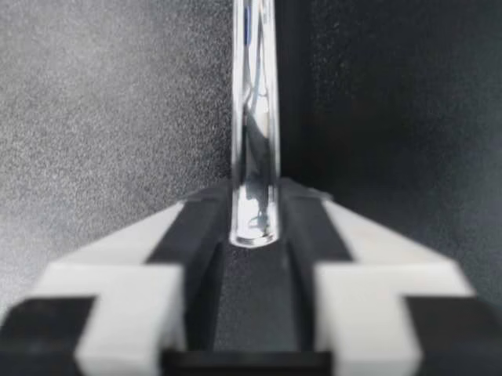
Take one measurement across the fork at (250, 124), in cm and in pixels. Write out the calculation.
Actual span ≈ 1.4 cm
Edges: (232, 124), (278, 124)
Span in pixels = 278 − 232 = 46 px
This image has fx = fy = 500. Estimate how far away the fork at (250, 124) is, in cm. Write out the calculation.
Depth = focal length × actual span ÷ span in pixels = 500 × 1.4 ÷ 46 = 15.2 cm
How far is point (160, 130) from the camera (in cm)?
16.2
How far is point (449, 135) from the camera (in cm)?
14.7
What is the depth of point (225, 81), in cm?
15.3
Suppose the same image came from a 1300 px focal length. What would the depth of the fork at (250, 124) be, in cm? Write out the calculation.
Depth = focal length × actual span ÷ span in pixels = 1300 × 1.4 ÷ 46 = 39.6 cm
